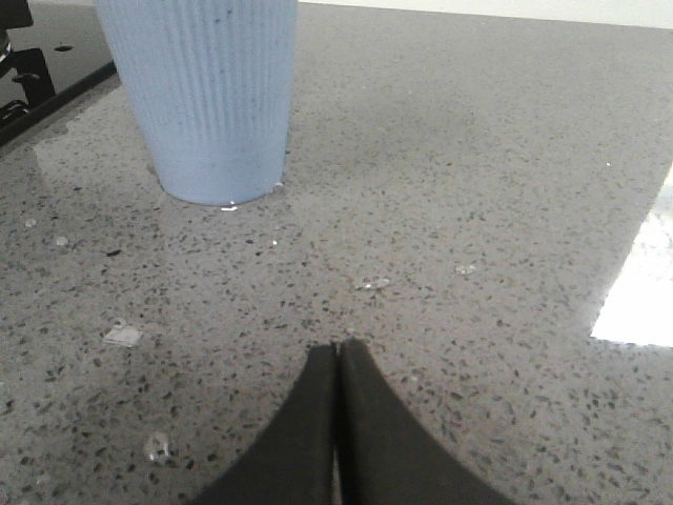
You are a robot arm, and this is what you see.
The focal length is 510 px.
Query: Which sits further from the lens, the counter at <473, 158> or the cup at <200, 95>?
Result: The counter.
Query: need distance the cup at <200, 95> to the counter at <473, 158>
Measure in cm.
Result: Approximately 14.6 cm.
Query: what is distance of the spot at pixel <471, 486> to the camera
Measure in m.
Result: Approximately 0.064 m.
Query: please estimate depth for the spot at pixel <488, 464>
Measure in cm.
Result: Approximately 13.6 cm.
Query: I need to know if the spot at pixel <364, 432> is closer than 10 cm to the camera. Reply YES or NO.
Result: YES.
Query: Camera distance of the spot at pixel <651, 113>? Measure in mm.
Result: Approximately 324 mm.
